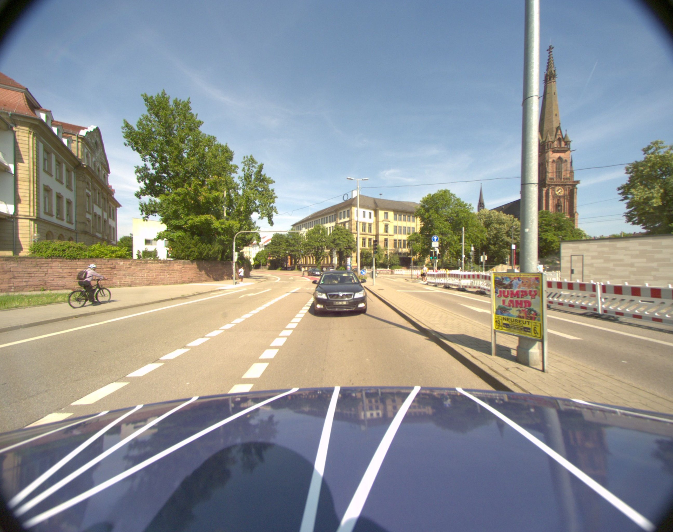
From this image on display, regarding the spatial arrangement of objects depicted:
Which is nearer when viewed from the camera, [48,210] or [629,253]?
[629,253]

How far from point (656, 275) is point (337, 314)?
13565mm

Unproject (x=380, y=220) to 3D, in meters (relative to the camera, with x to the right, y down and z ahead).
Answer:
(13.04, -14.64, 72.00)

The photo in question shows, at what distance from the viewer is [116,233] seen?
52445 millimetres

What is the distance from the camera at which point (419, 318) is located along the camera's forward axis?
6.89 metres

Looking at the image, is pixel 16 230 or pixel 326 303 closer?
pixel 326 303

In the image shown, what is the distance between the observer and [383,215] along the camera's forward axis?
7240cm

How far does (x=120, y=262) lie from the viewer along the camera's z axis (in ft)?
60.1

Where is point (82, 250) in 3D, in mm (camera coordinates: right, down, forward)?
(-18510, -1353, 17140)

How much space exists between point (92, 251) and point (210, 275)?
9.70m

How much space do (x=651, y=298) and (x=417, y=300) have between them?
6.76 meters

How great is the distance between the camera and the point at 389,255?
60.3 metres

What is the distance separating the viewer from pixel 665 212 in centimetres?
3217

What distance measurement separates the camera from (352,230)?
224 feet

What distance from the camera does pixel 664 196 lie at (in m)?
33.8

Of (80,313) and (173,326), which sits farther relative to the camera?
(80,313)

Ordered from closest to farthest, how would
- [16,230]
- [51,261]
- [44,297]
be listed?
1. [44,297]
2. [51,261]
3. [16,230]

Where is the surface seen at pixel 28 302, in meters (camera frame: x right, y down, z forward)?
(-13.59, 1.49, 10.39)

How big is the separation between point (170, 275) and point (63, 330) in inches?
640

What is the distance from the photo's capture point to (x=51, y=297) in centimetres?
1240

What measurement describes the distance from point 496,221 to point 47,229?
76063mm

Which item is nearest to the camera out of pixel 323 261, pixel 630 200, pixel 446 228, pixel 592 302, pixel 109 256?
pixel 592 302

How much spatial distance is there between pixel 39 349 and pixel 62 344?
37 cm
